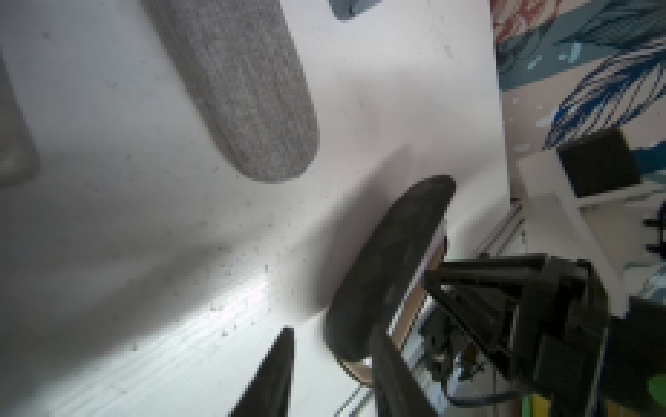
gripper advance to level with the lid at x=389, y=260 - 6 cm.
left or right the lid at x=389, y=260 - Right.
